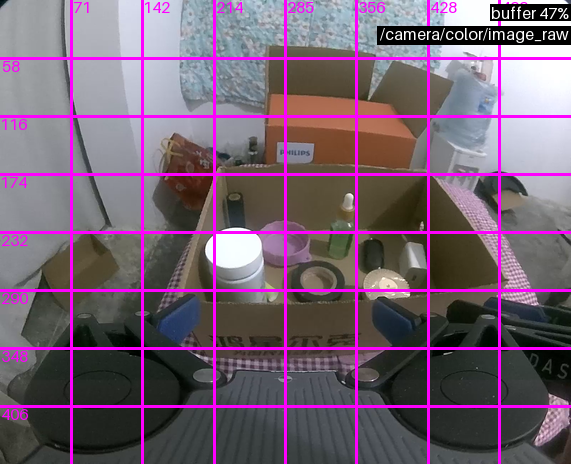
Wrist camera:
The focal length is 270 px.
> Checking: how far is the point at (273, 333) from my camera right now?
The depth is 22 centimetres.
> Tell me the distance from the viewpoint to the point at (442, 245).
About 32 centimetres.
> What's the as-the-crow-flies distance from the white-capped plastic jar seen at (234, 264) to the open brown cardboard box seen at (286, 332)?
7 centimetres
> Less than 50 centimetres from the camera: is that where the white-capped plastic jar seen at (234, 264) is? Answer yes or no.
yes
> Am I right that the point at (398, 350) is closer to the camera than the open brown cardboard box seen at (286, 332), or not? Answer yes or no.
yes
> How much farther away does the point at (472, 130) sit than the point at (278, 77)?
by 20 centimetres
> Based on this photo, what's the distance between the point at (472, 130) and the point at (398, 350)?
I get 154 centimetres.
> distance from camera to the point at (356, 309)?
Approximately 20 centimetres.
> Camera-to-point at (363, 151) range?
It's roughly 69 centimetres from the lens.
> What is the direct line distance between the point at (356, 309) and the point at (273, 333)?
7 centimetres or so.
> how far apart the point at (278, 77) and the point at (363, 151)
roughly 50 centimetres
